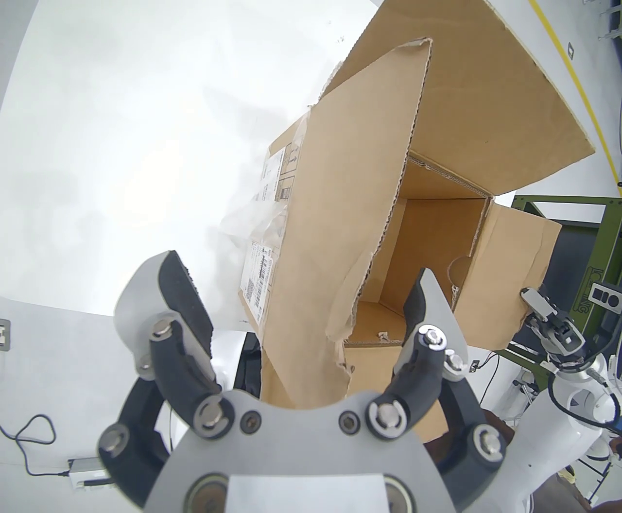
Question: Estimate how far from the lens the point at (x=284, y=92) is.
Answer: 34.4 cm

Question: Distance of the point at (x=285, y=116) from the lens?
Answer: 35.1 cm

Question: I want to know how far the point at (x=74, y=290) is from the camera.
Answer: 28.7 cm

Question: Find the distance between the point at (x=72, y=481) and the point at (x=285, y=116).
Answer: 148.8 cm

